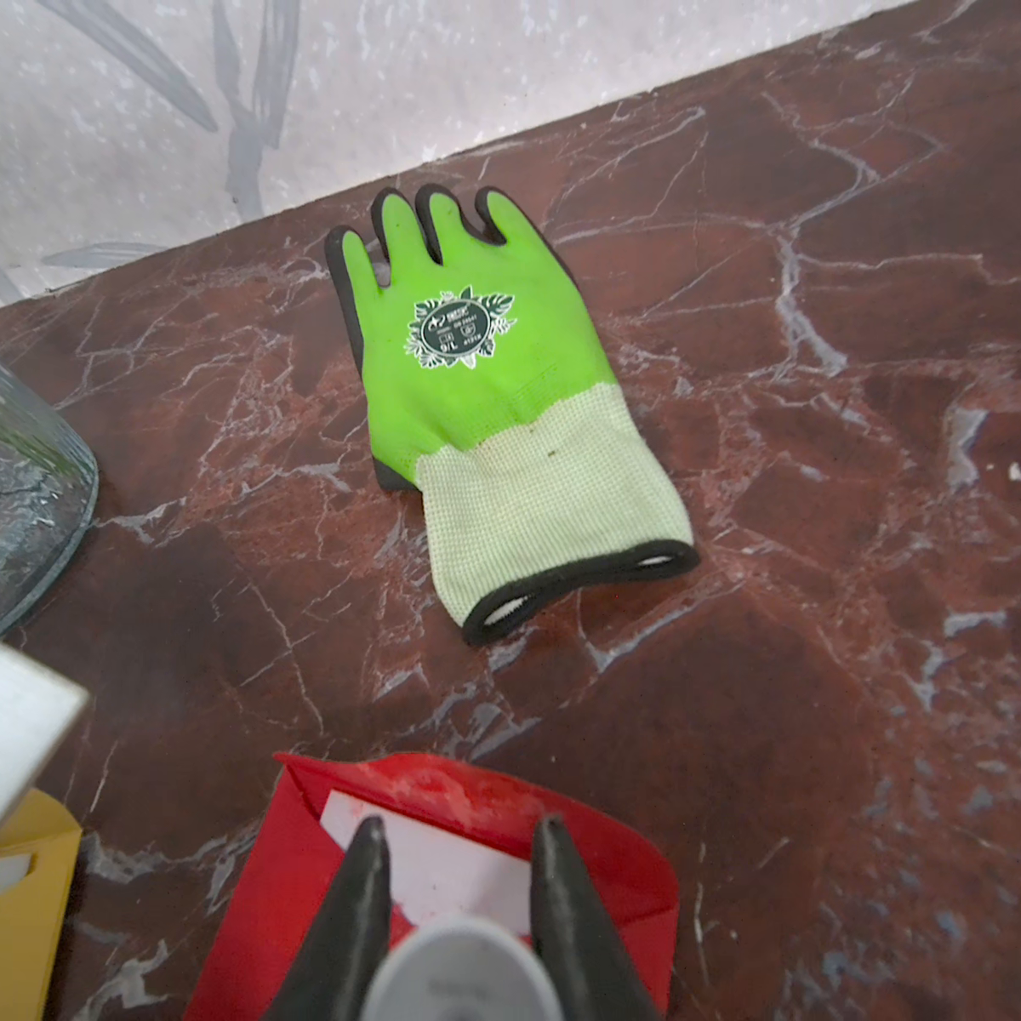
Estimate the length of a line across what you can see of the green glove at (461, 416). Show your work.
Physical size: about 9.1 cm
Opposite edges: (375, 459), (601, 348)
Size in the image = sqrt((601 - 375)^2 + (459 - 348)^2) = 252 px
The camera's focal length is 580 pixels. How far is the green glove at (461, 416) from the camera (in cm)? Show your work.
Distance from the camera = focal length * physical size / size in the image = 580 * 9.1 / 252 = 20.9 cm
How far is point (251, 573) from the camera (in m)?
0.218
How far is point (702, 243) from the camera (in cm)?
25.1
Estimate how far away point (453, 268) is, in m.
0.255
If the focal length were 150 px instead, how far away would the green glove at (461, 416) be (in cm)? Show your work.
Distance from the camera = focal length * physical size / size in the image = 150 * 9.1 / 252 = 5.4 cm
